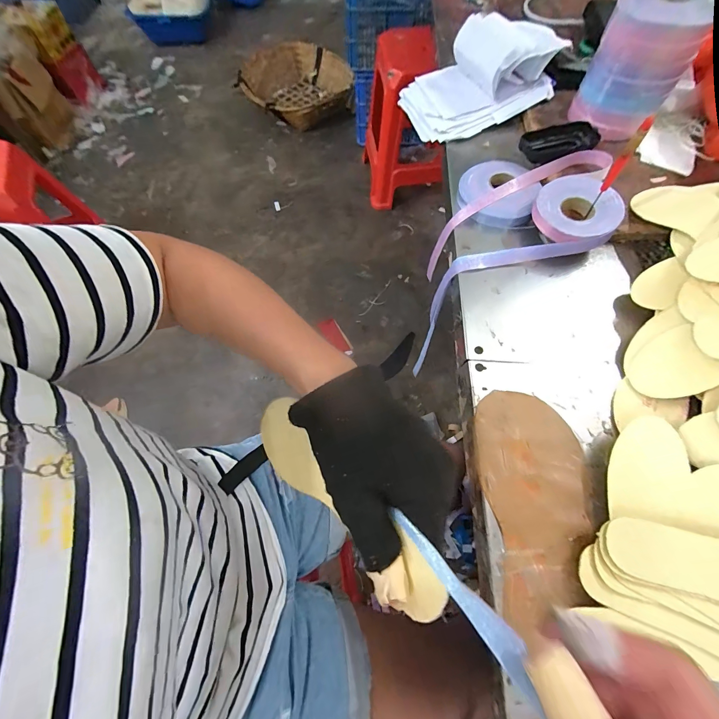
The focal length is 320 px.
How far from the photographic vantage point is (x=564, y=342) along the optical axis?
0.378m

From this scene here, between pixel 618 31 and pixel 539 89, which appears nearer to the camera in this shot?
pixel 618 31

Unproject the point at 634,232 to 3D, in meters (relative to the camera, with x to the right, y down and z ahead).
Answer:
(0.363, -0.168, 0.422)

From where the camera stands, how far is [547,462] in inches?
12.67

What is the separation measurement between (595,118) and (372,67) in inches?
47.24

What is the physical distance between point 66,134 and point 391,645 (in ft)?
8.200

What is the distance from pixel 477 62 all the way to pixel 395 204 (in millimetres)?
928

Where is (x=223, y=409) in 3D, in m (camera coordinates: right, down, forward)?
(-0.467, 0.172, 1.096)

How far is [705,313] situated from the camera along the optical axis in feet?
1.081

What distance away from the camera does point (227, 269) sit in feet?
0.835

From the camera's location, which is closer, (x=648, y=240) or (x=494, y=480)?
(x=494, y=480)

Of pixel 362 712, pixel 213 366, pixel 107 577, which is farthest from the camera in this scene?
pixel 213 366

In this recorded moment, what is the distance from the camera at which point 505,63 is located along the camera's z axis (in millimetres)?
497

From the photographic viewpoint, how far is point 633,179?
0.462m

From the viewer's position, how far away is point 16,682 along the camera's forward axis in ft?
0.420

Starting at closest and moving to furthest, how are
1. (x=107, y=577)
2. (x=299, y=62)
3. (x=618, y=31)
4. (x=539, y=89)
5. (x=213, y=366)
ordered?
1. (x=107, y=577)
2. (x=618, y=31)
3. (x=539, y=89)
4. (x=213, y=366)
5. (x=299, y=62)

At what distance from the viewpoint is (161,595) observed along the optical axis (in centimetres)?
17.5

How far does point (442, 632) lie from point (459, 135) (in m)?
0.750

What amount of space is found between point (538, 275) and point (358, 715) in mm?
558

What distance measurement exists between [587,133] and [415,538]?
0.622m

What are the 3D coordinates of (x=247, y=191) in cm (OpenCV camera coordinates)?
(-56.5, -85.1, 161.9)

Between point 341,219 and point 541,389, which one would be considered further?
point 341,219

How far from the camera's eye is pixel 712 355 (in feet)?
1.047
